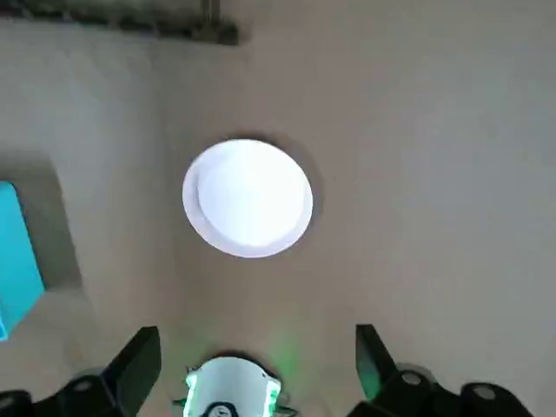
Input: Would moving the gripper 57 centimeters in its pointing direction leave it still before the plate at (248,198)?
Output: no
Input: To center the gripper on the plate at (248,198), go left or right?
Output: left
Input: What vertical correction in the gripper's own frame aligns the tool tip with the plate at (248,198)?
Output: 3.2 centimeters up
